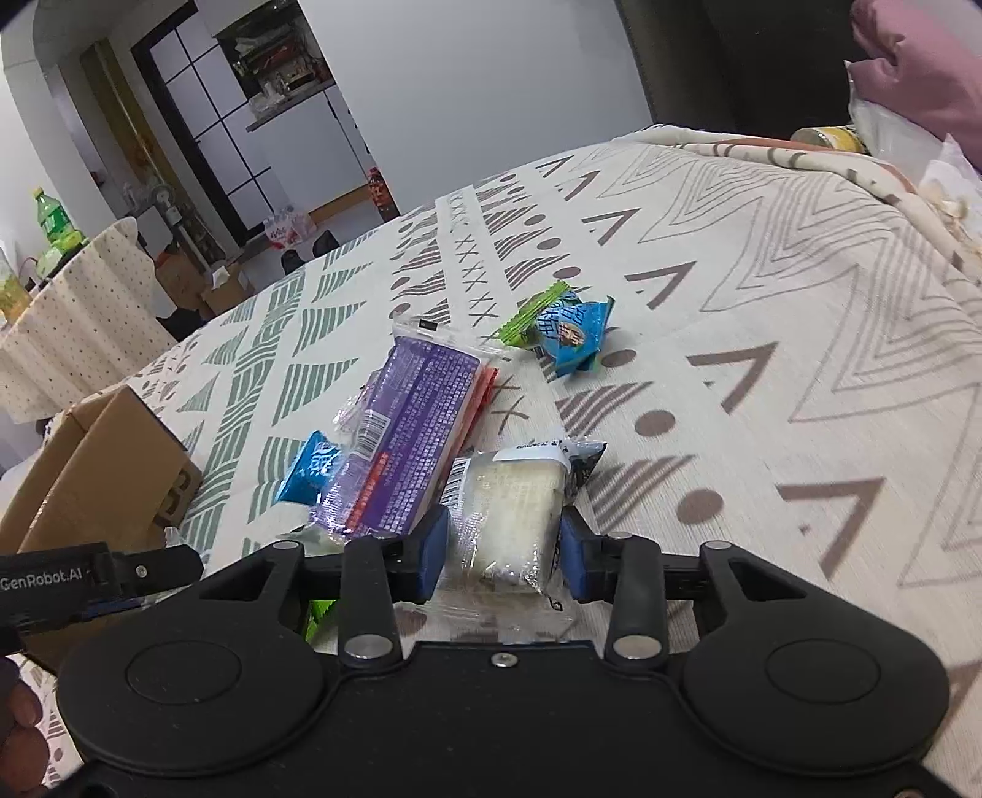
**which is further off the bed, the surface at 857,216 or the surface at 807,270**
the surface at 857,216

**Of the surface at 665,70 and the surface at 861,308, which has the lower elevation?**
the surface at 861,308

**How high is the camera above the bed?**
15.6 centimeters

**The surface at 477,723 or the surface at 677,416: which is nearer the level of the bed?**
the surface at 677,416

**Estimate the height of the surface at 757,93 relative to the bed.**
3.8 centimeters

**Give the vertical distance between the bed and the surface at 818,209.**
3.6 centimeters

